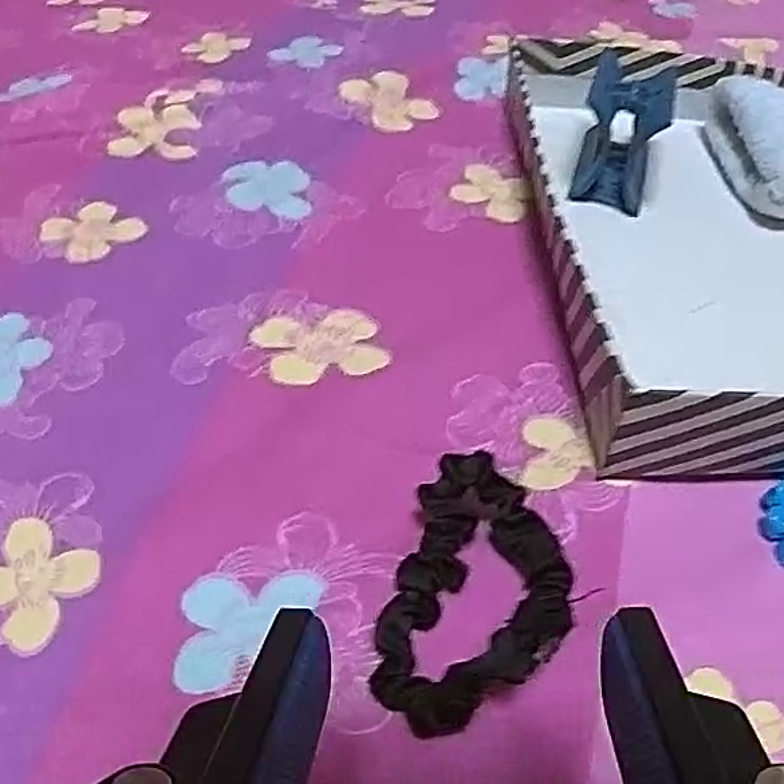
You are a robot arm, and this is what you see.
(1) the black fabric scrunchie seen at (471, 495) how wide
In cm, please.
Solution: 4
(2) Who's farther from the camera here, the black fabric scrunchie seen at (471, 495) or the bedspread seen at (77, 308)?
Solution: bedspread
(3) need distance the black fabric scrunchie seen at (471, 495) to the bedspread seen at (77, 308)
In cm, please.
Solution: 16
